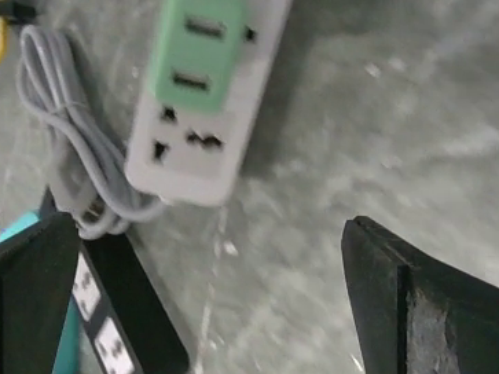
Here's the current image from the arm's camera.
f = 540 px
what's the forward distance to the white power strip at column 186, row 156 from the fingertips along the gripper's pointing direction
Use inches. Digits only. 2.7
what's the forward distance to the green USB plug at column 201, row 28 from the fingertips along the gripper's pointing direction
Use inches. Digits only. 2.3
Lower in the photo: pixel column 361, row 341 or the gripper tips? Pixel column 361, row 341
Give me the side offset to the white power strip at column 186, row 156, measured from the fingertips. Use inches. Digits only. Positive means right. -0.7
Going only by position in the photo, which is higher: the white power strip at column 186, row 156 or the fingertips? The white power strip at column 186, row 156
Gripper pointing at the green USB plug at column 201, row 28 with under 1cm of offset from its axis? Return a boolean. False
